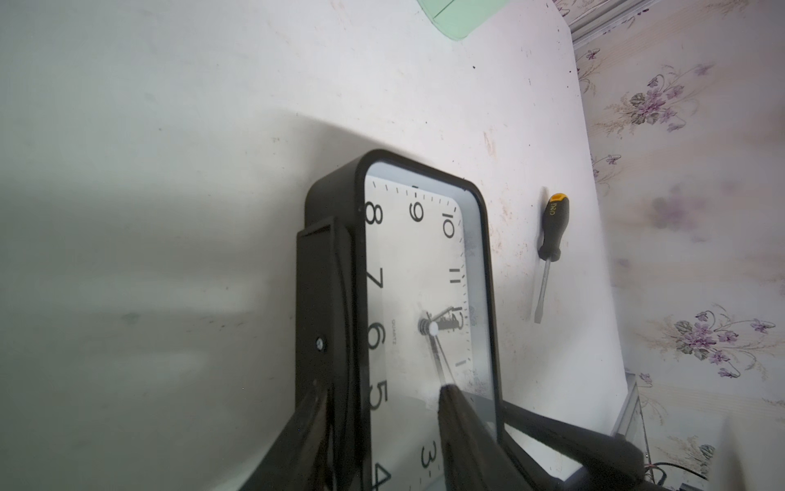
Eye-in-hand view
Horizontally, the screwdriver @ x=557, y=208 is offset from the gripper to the right.
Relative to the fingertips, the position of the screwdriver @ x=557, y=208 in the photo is higher.
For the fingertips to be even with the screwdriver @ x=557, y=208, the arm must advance 246 millimeters.
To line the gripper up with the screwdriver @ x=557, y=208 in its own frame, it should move 202 millimeters to the right and 27 millimeters down.
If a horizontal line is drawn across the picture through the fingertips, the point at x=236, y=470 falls below it.
